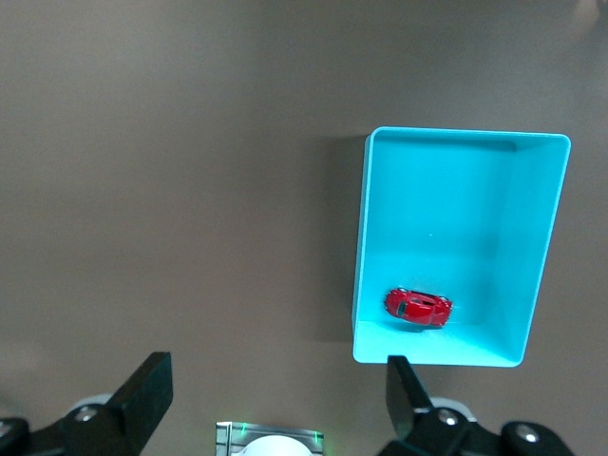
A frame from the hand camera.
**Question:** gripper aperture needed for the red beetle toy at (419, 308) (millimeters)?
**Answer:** 46 millimeters.

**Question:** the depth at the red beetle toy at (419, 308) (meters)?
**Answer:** 0.549 meters.

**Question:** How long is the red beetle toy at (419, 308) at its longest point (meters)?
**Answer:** 0.099 meters.

